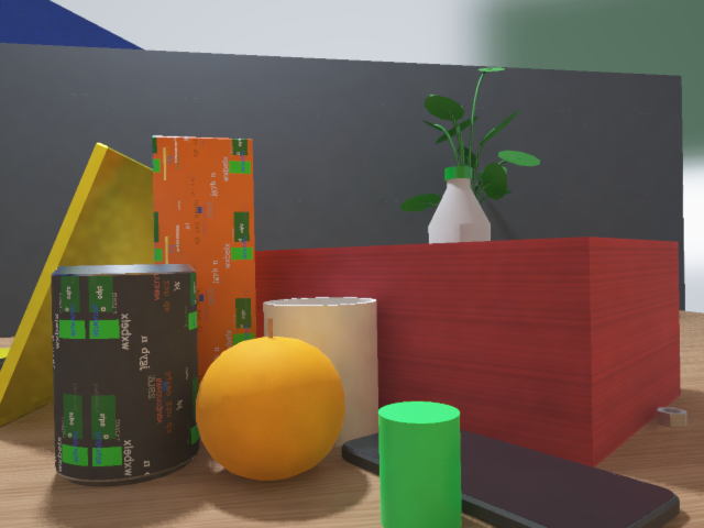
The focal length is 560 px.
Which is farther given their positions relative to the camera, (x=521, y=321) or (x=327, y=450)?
(x=521, y=321)

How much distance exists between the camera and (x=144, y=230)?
0.505 m

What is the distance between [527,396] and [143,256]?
0.375 metres

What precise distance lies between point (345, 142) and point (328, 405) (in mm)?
771

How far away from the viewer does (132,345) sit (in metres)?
0.279

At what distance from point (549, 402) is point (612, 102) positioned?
0.955m

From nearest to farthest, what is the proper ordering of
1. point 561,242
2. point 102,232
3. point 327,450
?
point 327,450
point 561,242
point 102,232

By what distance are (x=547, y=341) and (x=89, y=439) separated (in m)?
0.241

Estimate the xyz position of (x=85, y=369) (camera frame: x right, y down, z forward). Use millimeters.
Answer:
(-131, 52, 276)

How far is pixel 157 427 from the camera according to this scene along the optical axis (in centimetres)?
28.5

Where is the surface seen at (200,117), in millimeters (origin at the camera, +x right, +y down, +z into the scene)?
(-253, -246, 943)

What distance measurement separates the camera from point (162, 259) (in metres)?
0.375

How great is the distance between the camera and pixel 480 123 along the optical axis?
103.6cm

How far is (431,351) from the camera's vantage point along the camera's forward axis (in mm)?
356

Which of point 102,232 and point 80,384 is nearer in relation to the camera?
point 80,384

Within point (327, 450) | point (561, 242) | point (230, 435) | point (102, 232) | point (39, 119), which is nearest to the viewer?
point (230, 435)

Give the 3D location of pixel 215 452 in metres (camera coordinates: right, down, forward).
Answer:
(-0.065, 0.090, 0.268)

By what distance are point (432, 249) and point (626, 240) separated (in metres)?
0.116

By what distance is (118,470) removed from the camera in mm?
276

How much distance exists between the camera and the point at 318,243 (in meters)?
0.980

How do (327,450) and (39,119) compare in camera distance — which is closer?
(327,450)

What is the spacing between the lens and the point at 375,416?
0.356 m

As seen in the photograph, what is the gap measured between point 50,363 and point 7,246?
1.874ft
